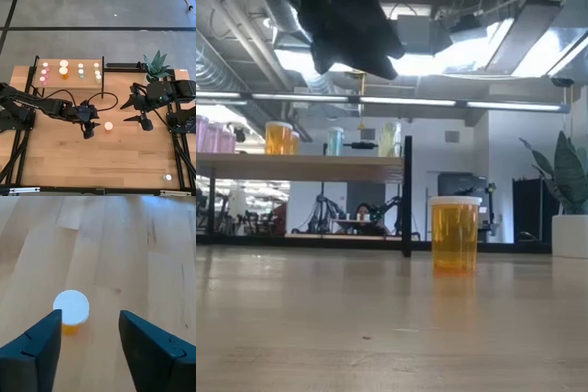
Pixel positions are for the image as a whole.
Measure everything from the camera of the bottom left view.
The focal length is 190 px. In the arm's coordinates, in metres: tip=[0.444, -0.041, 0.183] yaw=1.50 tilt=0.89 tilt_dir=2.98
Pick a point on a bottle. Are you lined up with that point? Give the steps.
Bottle: pixel (71, 311)
Spot straight below the gripper: (67, 368)
Gap right in the image ≈ 0.000 m
Gap up in the image ≈ 0.057 m
Image right, in the arm's axes = (cos(yaw), sin(yaw)) = (cos(1.50), sin(1.50)) = (0.071, 0.997)
Image up, in the arm's axes = (-sin(yaw), cos(yaw)) = (-0.997, 0.071)
Move = gap right * image right + gap up * image up = 0.000 * (0.071, 0.997) + 0.057 * (-0.997, 0.071) = (-0.057, 0.004) m
New position = tip + move = (0.444, -0.041) + (-0.057, 0.004) = (0.387, -0.037) m
Length of the move = sqrt((-0.057)^2 + 0.004^2) = 0.057 m
Lined up (within 0.02 m)? 0.057 >= 0.02, so no
